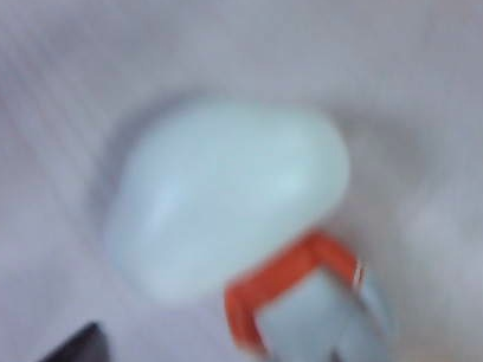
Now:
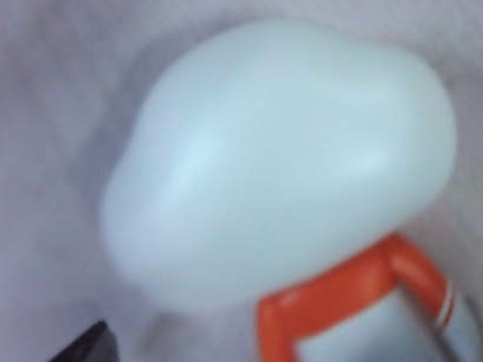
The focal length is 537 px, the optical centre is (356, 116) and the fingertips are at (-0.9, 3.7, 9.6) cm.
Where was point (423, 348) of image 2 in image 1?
[341, 306]
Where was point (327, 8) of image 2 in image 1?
[256, 80]
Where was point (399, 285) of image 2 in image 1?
[321, 265]
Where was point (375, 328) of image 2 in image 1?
[307, 295]
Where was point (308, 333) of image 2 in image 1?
[261, 302]
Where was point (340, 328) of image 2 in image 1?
[282, 297]
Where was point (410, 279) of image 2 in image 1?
[328, 260]
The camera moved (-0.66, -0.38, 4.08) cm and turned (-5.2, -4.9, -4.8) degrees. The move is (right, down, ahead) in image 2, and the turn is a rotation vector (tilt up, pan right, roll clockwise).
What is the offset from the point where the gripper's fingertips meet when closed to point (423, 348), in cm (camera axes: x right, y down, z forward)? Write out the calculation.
Same point in image 1: (341, 306)
Lens distortion: small
Corrected for the turn = (341, 306) rotated by (5.2, 4.9, 4.8) degrees = (373, 253)
Disparity in y = 253 − 348 = -95 px
Pixels from centre = 253 − 116 = 137 px
Depth = (focal length × move down − pixels from centre × move ahead) / disparity = (537 × (-0.38) − 137 × 4.08) / (-95) = (-204.06 − 558.96) / (-95) = -763.02 / (-95) = 8.0 cm
Right of the camera = (x − centre x) × depth / focal length = (423 − 356) × 8.0 / 537 = 1.0 cm
Down from the camera = (y − centre y) × depth / focal length = (348 − 116) × 8.0 / 537 = 3.5 cm
Offset = (right, down, depth) − fingertips = (1.0, 3.5, 8.0) − (-0.9, 3.7, 9.6) = (1.9, -0.2, -1.6) cm
Would closing now pinch that exact spot? maybe
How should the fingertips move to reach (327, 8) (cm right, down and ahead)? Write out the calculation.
Same point in image 1: (256, 80)
Lens distortion: small, but there's too little parallax to triangulate reliably
Estimated depth ≈ 10.9 cm
Right of the camera = (x − centre x) × depth / focal length = (327 − 356) × 10.9 / 537 = -0.6 cm
Down from the camera = (y − centre y) × depth / focal length = (8 − 116) × 10.9 / 537 = -2.2 cm
Offset = (right, down, depth) − fingertips = (-0.6, -2.2, 10.9) − (-0.9, 3.7, 9.6) = (0.3, -5.9, 1.3) cm
Would closing now pinch that exact spot? no
